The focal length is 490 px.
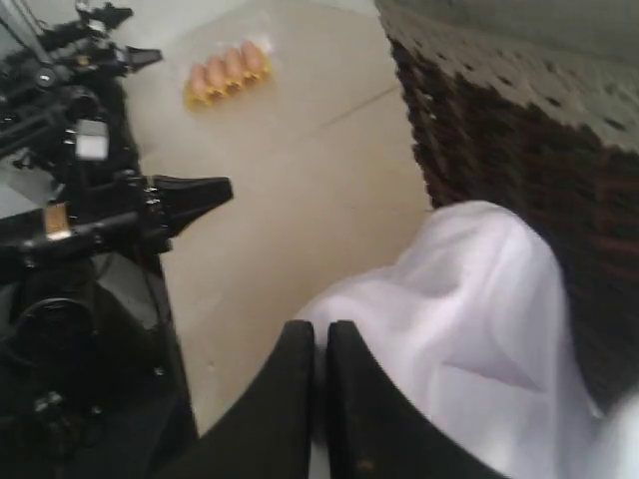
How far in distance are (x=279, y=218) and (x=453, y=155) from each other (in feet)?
1.509

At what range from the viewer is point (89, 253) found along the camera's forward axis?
449 millimetres

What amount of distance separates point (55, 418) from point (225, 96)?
2.937 ft

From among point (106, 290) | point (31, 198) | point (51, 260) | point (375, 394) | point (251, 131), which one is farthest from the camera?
point (31, 198)

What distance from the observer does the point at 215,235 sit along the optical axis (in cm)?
76.1

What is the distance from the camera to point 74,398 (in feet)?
1.683

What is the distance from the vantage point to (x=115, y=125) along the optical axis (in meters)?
1.122

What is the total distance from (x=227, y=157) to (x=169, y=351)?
0.475m

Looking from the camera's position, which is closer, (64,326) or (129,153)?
(64,326)

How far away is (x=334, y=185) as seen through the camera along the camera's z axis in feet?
2.478

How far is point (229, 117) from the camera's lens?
1.118 m

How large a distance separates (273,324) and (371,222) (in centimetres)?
19.1

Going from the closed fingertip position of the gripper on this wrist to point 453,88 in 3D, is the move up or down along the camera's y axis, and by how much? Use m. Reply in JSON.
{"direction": "up", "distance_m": 0.098}

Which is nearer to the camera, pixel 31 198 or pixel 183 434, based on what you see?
pixel 183 434

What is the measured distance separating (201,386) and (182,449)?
0.218ft

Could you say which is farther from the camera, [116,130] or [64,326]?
[116,130]

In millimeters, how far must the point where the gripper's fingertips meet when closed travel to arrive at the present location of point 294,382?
34

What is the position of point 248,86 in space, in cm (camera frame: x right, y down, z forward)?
(-17.3, -33.4, 123.5)

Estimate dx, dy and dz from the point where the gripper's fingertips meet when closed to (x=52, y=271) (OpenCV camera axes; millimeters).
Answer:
(-246, 17, 343)

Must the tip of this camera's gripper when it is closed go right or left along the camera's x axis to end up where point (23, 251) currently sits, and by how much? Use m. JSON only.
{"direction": "left", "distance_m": 0.250}

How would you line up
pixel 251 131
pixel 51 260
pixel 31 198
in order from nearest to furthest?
pixel 51 260, pixel 251 131, pixel 31 198

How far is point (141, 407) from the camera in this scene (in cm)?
51.5

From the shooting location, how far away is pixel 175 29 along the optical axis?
2.077 meters

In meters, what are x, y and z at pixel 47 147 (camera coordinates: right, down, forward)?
(-0.605, -0.163, 1.115)

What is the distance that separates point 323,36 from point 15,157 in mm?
828

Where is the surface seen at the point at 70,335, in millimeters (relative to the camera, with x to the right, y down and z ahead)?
(-238, 112, 479)

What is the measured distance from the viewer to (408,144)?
77.4 centimetres
